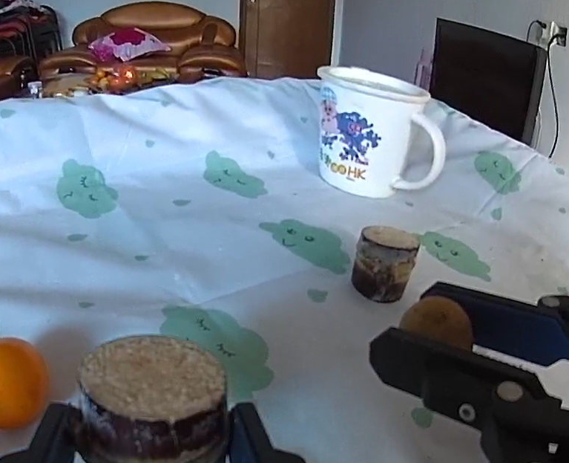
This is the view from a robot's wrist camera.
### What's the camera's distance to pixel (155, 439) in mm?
86 mm

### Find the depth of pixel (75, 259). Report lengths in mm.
243 mm

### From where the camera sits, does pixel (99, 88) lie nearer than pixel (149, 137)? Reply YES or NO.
NO

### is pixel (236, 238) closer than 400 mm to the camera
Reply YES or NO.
YES

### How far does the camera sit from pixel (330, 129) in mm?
376 mm

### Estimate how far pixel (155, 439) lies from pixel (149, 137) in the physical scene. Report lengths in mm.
314 mm

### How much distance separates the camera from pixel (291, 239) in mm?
297 mm

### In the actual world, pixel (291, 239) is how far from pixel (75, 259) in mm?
136 mm

